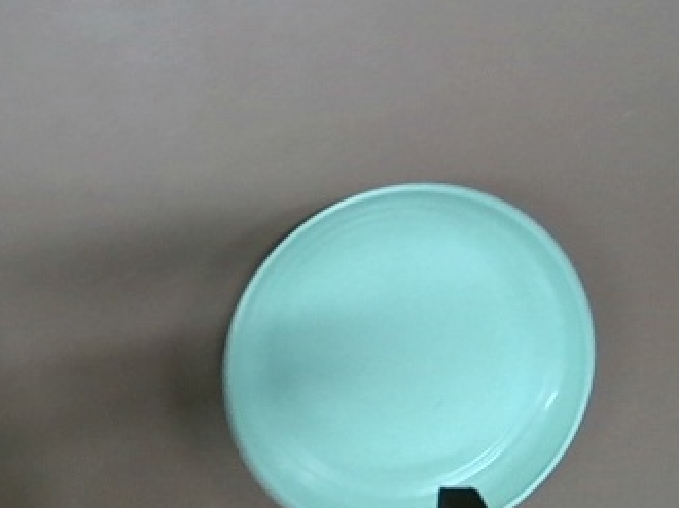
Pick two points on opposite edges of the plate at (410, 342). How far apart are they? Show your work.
True size ≈ 20.2 cm
Edge pixels: (234, 432), (583, 292)
Size in the image = √((583 - 234)² + (432 - 292)²) = 376 px
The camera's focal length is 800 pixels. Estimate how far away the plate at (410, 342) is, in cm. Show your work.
Depth = focal length × true size / size in the image = 800 × 20.2 / 376 = 43.0 cm
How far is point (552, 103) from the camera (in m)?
0.433
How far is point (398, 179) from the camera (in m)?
0.432
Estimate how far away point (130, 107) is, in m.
0.417
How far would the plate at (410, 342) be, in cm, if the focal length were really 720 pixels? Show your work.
Depth = focal length × true size / size in the image = 720 × 20.2 / 376 = 38.7 cm
